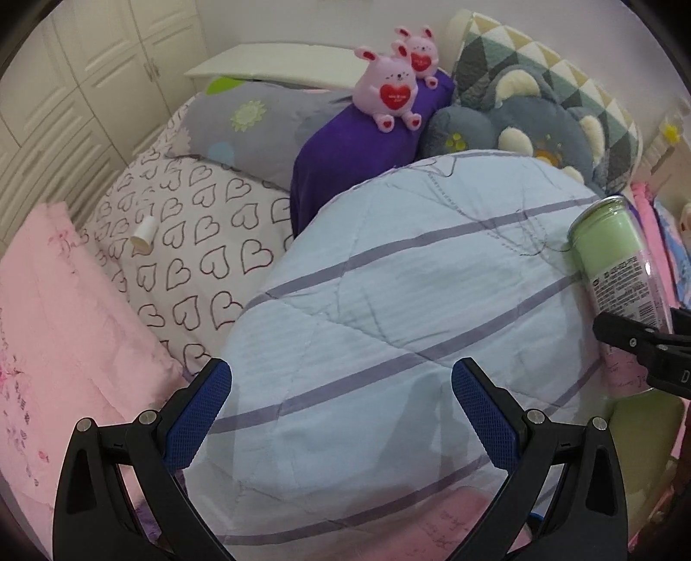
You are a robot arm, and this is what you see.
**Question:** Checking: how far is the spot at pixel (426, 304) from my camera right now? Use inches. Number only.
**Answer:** 5.4

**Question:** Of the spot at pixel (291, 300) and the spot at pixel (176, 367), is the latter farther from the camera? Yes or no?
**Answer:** yes

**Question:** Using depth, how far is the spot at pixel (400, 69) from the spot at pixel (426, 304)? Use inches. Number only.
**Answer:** 16.3

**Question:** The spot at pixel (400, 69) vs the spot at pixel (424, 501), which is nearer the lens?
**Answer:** spot at pixel (424, 501)

